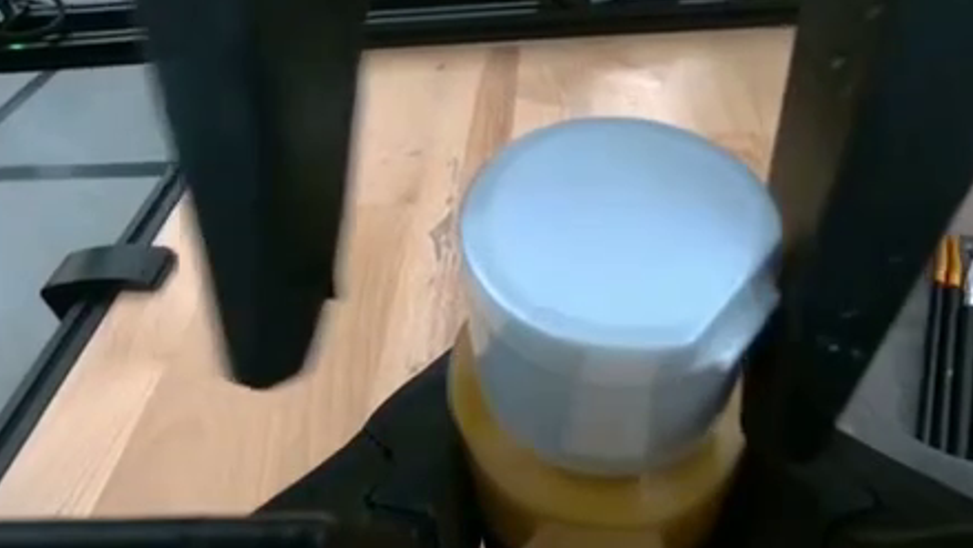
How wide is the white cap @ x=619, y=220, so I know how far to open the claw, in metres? About 0.026 metres
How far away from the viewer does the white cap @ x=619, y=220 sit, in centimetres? About 6.3 centimetres
